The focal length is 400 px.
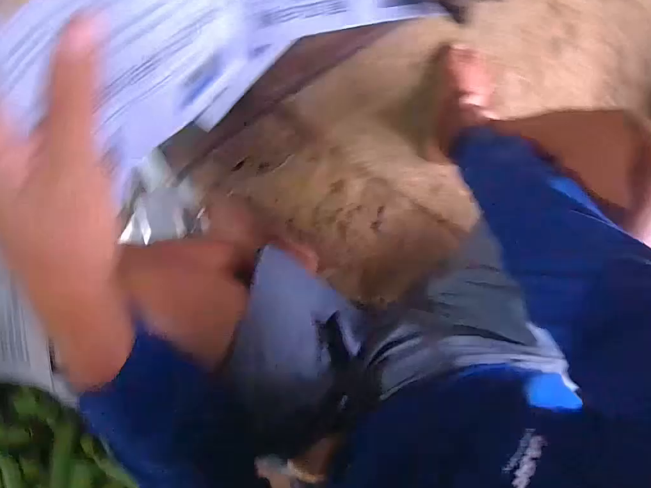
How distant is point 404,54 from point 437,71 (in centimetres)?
7.5

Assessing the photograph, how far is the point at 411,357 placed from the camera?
1.309ft

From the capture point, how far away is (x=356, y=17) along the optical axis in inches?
17.22

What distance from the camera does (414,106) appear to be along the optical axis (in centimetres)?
69.6

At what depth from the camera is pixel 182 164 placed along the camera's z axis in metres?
0.468

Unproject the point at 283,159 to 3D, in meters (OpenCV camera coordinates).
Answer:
(-0.076, -0.145, 0.676)

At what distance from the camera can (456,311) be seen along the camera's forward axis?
0.434 metres

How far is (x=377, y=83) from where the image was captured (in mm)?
670

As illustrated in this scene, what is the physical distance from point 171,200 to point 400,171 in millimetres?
422

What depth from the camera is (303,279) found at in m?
0.453

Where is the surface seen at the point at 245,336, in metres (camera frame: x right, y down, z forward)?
(-0.072, 0.078, 0.331)

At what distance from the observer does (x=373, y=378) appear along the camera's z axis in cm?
38.8

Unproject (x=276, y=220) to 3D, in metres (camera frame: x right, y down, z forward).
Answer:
(-0.089, -0.042, 0.704)

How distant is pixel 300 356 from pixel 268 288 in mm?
73

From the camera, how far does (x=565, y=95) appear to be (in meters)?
0.729
